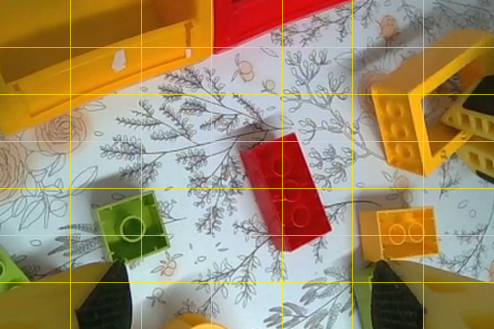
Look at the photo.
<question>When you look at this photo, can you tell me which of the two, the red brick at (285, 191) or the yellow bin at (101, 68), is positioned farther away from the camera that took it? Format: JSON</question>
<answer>{"result": "red brick"}</answer>
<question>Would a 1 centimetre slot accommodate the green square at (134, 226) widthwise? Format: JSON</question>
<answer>{"result": false}</answer>
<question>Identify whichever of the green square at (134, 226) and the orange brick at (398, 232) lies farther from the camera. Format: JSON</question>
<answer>{"result": "orange brick"}</answer>
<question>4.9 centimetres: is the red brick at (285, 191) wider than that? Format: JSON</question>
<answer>{"result": false}</answer>
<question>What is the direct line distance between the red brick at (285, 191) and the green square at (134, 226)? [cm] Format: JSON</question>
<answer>{"result_cm": 9.2}</answer>
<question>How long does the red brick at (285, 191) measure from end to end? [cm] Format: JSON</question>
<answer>{"result_cm": 6.5}</answer>
